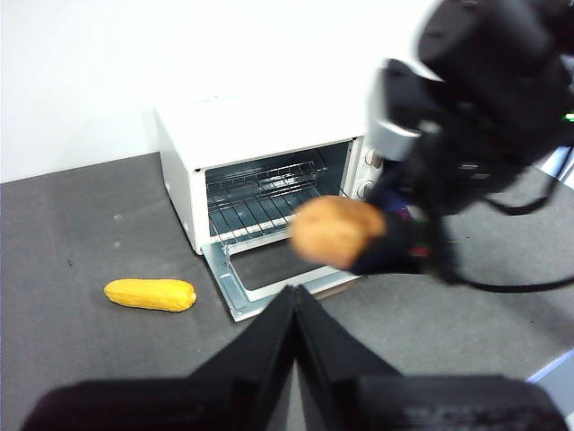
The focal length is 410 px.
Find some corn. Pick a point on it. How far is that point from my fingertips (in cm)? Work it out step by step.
Where the fingertips would meet: at (296, 313), depth ≈ 12.3 cm
Corn: at (168, 295), depth ≈ 59.1 cm
Forward = object depth − fingertip depth = 59.1 − 12.3 = 46.8 cm
Right of the fingertips ≈ -18.3 cm
Down from the fingertips ≈ 8.6 cm
Straight-line distance = √(forward² + right² + down²) = √(46.8² + (-18.3)² + 8.6²) = 51.0 cm
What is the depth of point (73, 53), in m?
0.729
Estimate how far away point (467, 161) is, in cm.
30.6
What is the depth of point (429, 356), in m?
0.594
